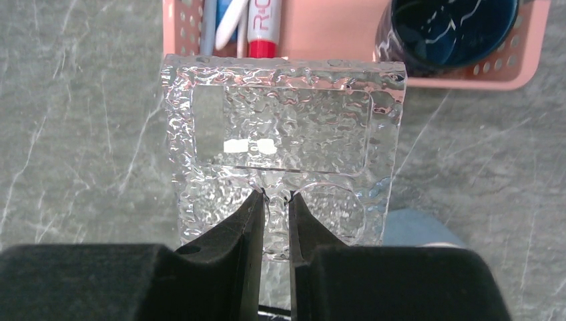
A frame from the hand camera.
(1) What depth does the camera see the spot at pixel (x=35, y=111) at?
Solution: About 365mm
(2) Not the pixel distance, the real one: how far is the spot at pixel (x=35, y=111) from the spot at pixel (x=422, y=19)?
Solution: About 470mm
(3) The spot at pixel (x=65, y=198) and the spot at pixel (x=509, y=93): which one is nearer to the camera?
Solution: The spot at pixel (x=509, y=93)
(4) Measure the spot at pixel (x=406, y=204) to the spot at pixel (x=65, y=198), straight line.
Solution: About 431mm
(5) What's the distance from my viewpoint to the spot at pixel (x=422, y=19)?
Solution: About 288mm
(6) Estimate the camera's range to the spot at pixel (x=449, y=230).
Solution: About 319mm
